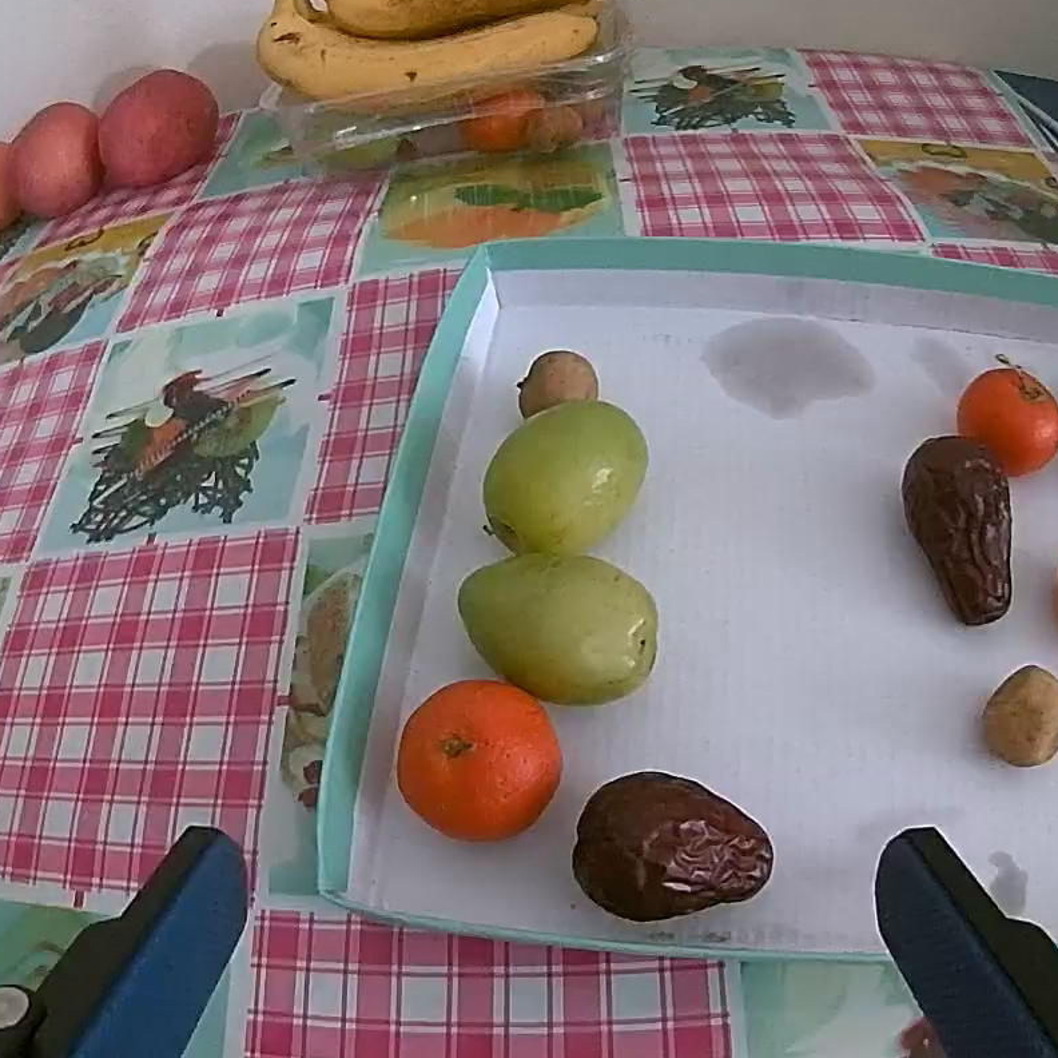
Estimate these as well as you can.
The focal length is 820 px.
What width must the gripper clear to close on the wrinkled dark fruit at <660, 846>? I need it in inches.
1.8 inches.
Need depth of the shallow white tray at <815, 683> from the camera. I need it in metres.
0.219 metres.
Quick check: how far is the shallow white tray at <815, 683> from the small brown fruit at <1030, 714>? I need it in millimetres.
61 millimetres.
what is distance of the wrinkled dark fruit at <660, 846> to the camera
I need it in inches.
6.9 inches.
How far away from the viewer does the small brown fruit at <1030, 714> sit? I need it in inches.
7.3 inches.
